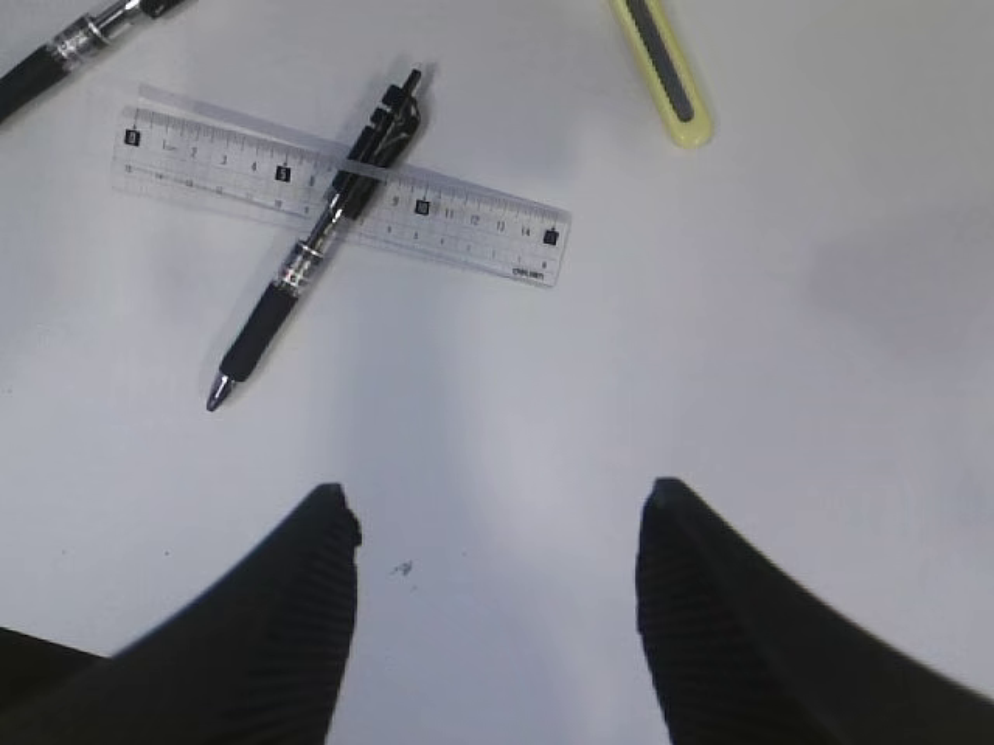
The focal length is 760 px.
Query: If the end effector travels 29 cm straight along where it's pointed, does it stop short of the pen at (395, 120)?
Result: No.
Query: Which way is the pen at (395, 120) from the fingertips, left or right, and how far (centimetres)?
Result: Left: 3.1 cm.
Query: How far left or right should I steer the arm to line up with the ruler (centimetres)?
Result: Left: 10.6 cm.
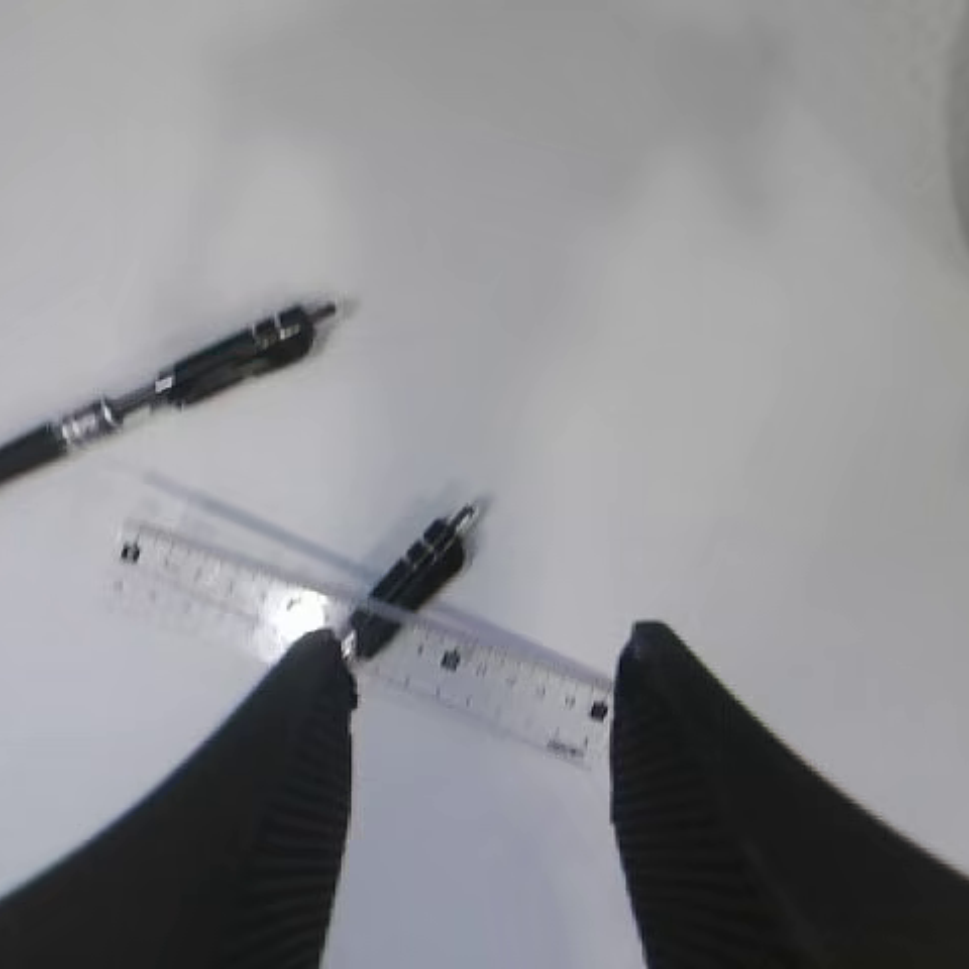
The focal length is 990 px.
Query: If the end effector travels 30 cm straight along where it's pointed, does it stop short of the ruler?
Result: No.
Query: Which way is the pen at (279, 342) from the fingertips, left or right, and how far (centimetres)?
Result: Left: 5.4 cm.
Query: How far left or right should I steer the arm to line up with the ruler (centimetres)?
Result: Left: 7.8 cm.
